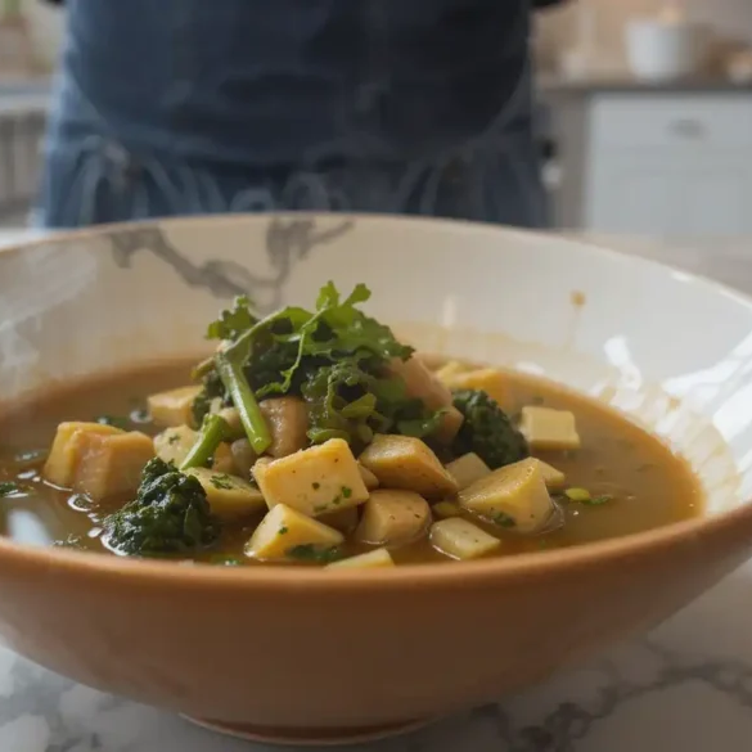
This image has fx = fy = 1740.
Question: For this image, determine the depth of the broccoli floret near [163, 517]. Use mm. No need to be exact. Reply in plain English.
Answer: Looks like 417 millimetres.

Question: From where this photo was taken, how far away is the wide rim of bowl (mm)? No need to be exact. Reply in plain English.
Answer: 316 millimetres from the camera.

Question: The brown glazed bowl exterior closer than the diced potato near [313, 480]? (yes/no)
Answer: Yes.

